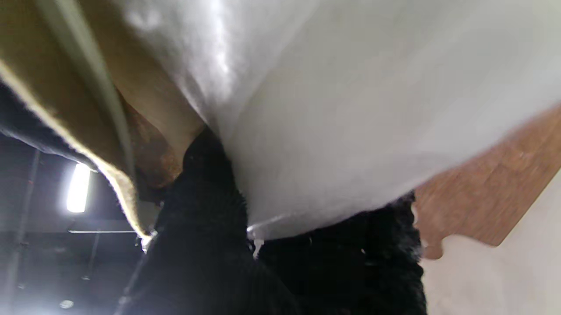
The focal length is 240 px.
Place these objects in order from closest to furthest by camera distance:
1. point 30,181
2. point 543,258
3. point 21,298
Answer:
point 543,258, point 21,298, point 30,181

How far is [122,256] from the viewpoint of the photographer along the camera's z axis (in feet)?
9.803

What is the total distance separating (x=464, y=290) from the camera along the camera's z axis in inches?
14.07

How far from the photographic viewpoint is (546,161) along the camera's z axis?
0.316 meters

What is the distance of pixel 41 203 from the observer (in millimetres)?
2575

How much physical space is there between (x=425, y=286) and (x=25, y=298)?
337.8 cm

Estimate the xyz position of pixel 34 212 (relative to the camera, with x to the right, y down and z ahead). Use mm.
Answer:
(-2554, 482, 2500)

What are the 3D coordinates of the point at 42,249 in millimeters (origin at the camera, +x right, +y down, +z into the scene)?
(-2430, 857, 2452)

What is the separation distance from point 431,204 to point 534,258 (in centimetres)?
13.6

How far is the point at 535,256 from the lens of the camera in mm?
313

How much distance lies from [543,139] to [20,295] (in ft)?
11.777

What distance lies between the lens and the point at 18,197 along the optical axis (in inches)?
95.80

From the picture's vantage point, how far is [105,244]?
9.521ft

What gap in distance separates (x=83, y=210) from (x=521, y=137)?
3650mm

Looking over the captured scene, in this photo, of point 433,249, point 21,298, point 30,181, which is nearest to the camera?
point 433,249

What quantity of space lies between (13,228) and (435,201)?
138.02 inches

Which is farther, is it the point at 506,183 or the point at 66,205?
the point at 66,205

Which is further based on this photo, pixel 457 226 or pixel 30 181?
pixel 30 181

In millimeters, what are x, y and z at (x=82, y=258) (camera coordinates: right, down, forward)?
(-2192, 1037, 2686)

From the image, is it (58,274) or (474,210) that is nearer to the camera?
(474,210)

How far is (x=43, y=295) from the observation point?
233.1 centimetres

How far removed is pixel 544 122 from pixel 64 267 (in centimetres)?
363.6

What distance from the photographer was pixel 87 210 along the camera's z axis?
289.3cm
